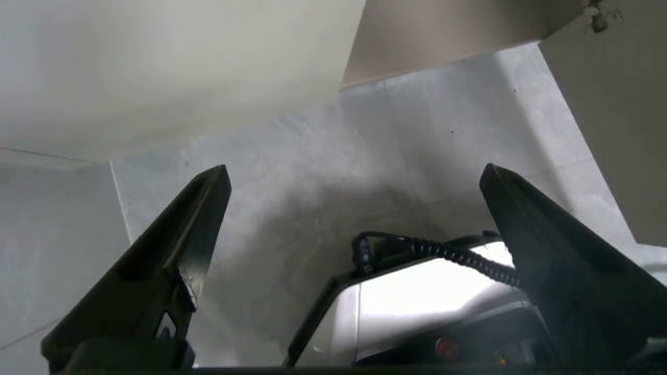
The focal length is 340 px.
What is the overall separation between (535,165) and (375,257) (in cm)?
44.9

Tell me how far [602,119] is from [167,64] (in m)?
0.62

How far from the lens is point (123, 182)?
63.8cm

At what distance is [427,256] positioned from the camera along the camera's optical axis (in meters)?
0.44

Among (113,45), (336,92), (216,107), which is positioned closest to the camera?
(113,45)

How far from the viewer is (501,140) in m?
0.69

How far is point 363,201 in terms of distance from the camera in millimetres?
676

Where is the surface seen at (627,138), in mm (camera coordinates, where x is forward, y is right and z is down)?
(504, 446, -81)

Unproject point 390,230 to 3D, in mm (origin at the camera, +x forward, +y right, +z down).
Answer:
(679, 116, 78)

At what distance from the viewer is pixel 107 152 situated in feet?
1.64

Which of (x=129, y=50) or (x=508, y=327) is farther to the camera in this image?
(x=508, y=327)

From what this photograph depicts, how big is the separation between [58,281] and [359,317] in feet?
1.33

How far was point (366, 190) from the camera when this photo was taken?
2.221 feet

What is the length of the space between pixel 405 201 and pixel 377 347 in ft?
1.03

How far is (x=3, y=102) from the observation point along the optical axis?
0.27m

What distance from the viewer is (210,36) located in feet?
0.87

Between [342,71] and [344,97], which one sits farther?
[344,97]

